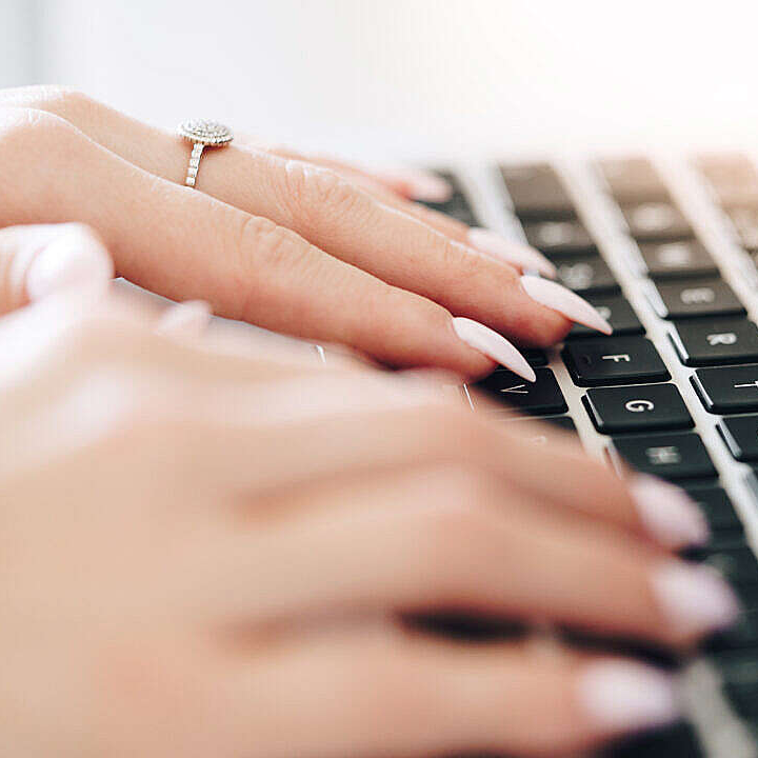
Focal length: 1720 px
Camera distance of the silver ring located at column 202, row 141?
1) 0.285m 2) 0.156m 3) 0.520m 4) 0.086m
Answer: 1
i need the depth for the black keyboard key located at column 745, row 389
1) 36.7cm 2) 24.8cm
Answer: 2
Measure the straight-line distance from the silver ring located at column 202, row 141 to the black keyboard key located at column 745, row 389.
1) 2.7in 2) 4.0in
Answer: 2
